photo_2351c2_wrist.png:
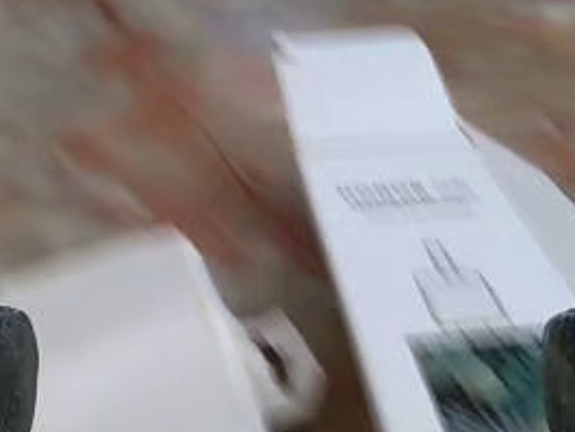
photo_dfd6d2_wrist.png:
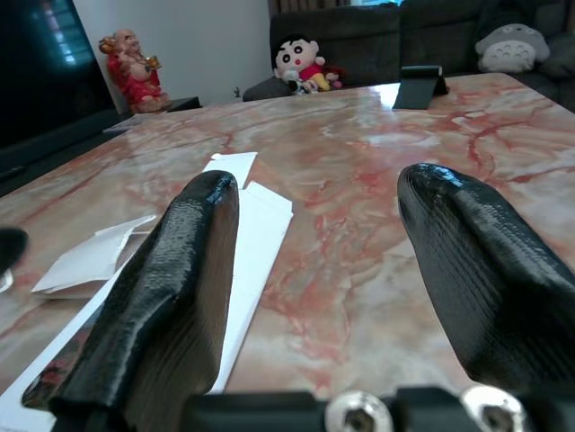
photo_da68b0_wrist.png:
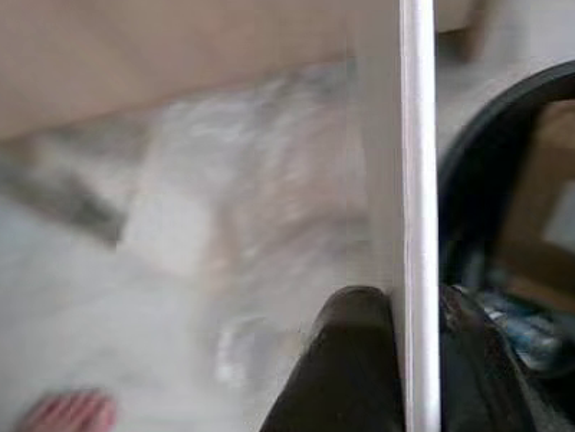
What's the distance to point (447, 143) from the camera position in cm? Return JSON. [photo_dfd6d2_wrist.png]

{"estimate_cm": 46.6}

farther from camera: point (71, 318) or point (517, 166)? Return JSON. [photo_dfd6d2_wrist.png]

{"estimate": "point (517, 166)"}

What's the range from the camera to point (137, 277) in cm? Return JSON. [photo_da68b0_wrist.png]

{"estimate_cm": 73.5}

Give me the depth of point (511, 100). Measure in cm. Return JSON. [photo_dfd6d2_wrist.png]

{"estimate_cm": 58.2}

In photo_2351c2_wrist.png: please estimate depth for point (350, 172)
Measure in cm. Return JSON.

{"estimate_cm": 27.4}

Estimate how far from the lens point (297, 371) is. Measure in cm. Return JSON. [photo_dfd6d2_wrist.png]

{"estimate_cm": 21.1}

